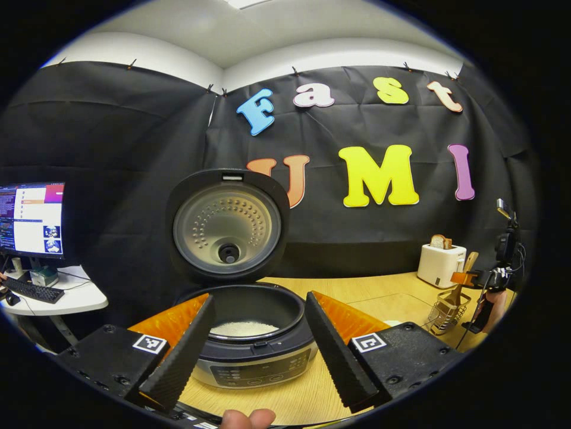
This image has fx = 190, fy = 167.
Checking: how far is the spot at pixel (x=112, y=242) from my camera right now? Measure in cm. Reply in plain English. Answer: Maybe 58.4 cm.
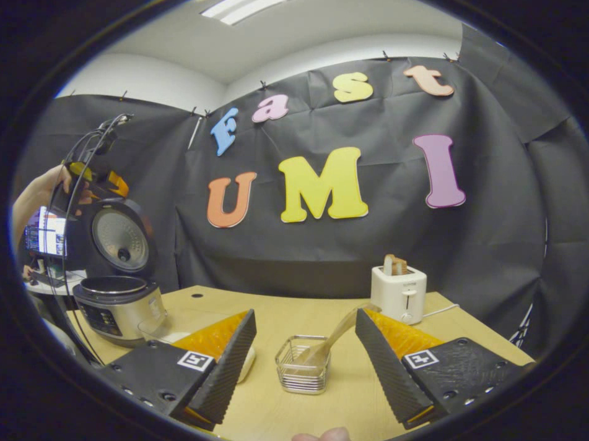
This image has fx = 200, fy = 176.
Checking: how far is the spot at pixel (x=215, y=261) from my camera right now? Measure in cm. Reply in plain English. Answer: Maybe 99.5 cm.
